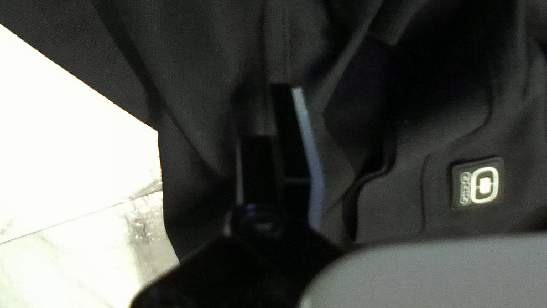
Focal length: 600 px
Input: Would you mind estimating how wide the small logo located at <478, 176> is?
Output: 22 mm.
